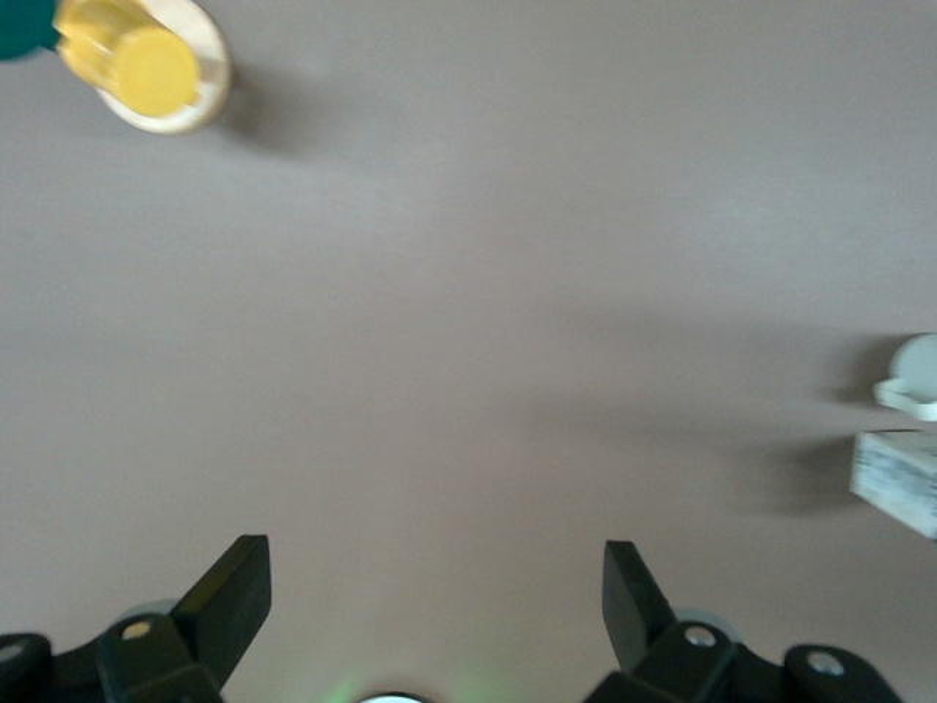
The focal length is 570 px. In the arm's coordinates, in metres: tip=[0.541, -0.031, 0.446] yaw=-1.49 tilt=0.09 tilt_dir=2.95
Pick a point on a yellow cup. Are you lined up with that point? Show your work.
Yellow cup: at (114, 44)
Going straight down, the gripper lands at: (473, 344)
Error right in the picture ≈ -0.249 m
Error up in the picture ≈ 0.248 m
Picture right, in the arm's axes = (cos(yaw), sin(yaw)) = (cos(-1.49), sin(-1.49)) = (0.081, -0.997)
Picture up, in the arm's axes = (-sin(yaw), cos(yaw)) = (0.997, 0.081)
Move = error right · picture right + error up · picture up = -0.249 · (0.081, -0.997) + 0.248 · (0.997, 0.081) = (0.227, 0.268) m
Target = tip + move = (0.541, -0.031) + (0.227, 0.268) = (0.768, 0.237) m
Distance to move = √(0.227² + 0.268²) = 0.351 m
Lined up (within 0.02 m)? 0.351 ≥ 0.02, so no
